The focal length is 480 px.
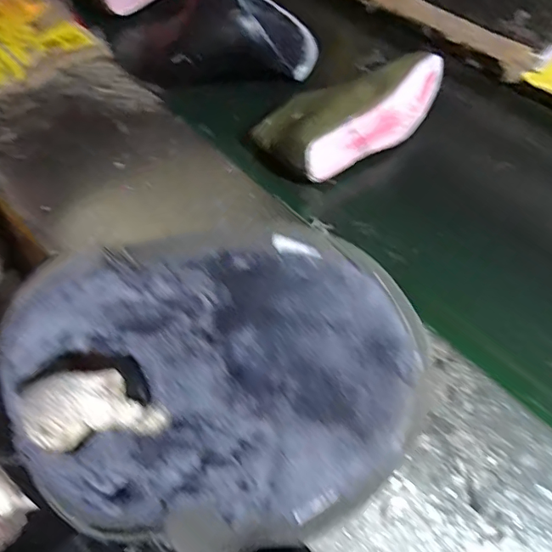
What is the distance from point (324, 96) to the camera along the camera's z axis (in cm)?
60.9

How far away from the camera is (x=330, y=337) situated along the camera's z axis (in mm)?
317

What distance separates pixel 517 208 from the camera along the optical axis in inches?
23.60

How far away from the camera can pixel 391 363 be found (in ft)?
1.03

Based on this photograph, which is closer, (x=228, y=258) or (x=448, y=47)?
(x=228, y=258)

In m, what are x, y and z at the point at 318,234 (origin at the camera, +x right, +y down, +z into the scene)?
(0.027, -0.026, 0.311)

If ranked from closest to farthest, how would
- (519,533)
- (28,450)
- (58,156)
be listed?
(28,450)
(519,533)
(58,156)

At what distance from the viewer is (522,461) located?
38.0 centimetres

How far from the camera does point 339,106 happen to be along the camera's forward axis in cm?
59.6

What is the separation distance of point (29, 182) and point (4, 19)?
0.31 metres

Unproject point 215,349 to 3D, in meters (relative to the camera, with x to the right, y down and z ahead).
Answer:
(-0.040, 0.049, 0.315)

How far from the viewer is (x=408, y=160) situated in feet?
2.06

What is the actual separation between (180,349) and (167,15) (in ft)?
2.31

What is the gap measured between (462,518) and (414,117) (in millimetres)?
470

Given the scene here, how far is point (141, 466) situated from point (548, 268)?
48.8 centimetres

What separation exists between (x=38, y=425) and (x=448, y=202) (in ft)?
1.67

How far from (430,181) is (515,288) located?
17.4cm

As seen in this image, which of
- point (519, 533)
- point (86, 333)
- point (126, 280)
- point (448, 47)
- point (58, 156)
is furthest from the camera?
point (448, 47)

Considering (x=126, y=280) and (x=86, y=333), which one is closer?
(x=126, y=280)

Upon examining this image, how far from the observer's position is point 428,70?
62.3 centimetres

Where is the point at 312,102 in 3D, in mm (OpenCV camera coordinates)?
(46, -214, 602)

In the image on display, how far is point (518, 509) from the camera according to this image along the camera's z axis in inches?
14.01

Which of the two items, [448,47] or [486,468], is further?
[448,47]
